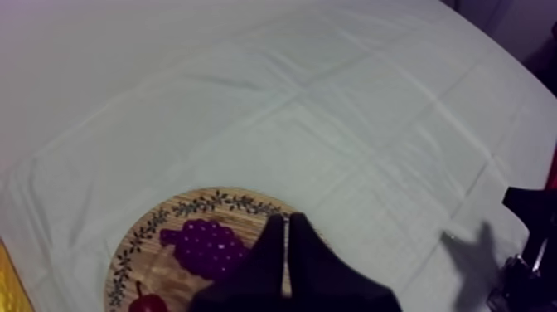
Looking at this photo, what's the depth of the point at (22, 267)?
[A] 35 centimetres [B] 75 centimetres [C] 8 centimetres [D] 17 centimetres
[A]
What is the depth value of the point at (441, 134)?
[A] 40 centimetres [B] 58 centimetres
[B]
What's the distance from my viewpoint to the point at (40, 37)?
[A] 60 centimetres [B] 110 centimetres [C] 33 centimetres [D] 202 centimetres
[A]
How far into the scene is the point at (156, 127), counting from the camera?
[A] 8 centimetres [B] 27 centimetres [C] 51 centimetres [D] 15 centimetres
[C]
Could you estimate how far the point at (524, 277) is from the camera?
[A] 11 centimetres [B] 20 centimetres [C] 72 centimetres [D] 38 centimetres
[D]
